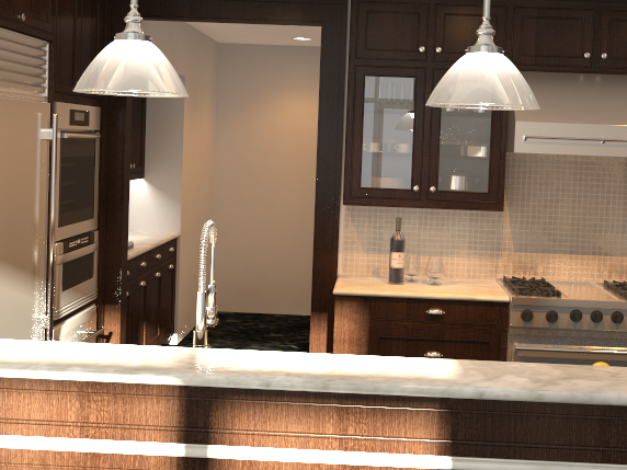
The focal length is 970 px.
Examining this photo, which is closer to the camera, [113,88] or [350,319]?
[113,88]

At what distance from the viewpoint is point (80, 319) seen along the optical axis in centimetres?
538

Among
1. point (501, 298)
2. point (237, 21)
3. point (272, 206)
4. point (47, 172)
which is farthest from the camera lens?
point (272, 206)

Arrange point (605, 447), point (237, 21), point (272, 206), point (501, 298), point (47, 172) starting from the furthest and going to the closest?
point (272, 206)
point (237, 21)
point (501, 298)
point (47, 172)
point (605, 447)

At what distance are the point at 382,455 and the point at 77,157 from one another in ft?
10.6

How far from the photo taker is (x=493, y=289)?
5.34 metres

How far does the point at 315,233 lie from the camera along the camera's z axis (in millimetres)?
5785

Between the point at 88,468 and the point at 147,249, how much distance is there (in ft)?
14.1

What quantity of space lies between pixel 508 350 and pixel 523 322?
17cm

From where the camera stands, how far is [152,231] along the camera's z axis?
25.8 feet

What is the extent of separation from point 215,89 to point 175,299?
7.49ft

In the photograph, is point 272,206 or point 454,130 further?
point 272,206

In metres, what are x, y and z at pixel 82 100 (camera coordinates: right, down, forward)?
(-1.25, -0.73, 5.28)

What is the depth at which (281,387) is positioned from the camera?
2.48 m

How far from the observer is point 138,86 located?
2.58 m

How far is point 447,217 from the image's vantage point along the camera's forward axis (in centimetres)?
572

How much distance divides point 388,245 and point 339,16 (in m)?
1.39

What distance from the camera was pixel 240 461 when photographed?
8.27ft

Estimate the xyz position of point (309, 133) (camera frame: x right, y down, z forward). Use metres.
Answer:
(-0.04, -0.98, 9.25)

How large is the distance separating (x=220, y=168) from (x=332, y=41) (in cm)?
385

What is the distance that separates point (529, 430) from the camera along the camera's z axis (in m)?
2.47

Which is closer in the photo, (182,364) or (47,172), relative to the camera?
(182,364)

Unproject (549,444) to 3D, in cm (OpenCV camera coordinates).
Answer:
(60, 53, 247)
